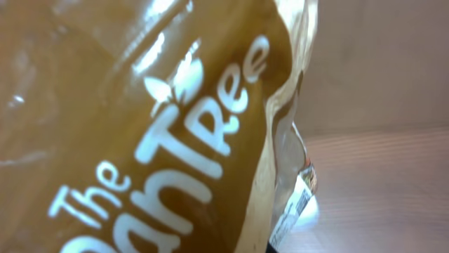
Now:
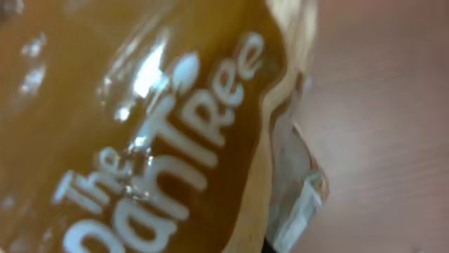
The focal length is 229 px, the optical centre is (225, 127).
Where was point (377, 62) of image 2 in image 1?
[370, 216]
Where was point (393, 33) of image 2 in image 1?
[381, 194]
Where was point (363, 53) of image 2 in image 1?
[359, 206]
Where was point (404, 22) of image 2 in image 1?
[388, 187]
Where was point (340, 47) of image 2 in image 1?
[340, 196]
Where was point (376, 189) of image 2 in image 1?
out of view
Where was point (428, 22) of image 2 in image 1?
[406, 191]
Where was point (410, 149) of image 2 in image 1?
out of view
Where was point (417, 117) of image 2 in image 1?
out of view
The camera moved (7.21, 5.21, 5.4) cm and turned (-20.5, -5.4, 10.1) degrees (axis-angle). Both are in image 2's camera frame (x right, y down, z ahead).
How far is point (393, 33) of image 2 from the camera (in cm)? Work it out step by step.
In image 1: (381, 194)
Lens distortion: small
With the camera's turn undone = (381, 194) rotated by (20.5, 5.4, -10.1) degrees = (414, 81)
Disparity in y = 81 - 33 = 48 px
Pixels from centre = 81 - 127 = -46 px
Depth = (focal length * move down - pixels from centre * move ahead) / disparity = (229 * 5.21 - (-46) * 5.4) / 48 = (1193.09 - (-248.4)) / 48 = 1441.49 / 48 = 30.0 cm
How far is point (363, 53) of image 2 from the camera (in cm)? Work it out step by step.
In image 1: (359, 206)
Lens distortion: small
With the camera's turn undone = (359, 206) rotated by (20.5, 5.4, -10.1) degrees = (389, 97)
Disparity in y = 97 - 53 = 44 px
Pixels from centre = 97 - 127 = -30 px
Depth = (focal length * move down - pixels from centre * move ahead) / disparity = (229 * 5.21 - (-30) * 5.4) / 44 = (1193.09 - (-162)) / 44 = 1355.09 / 44 = 30.8 cm
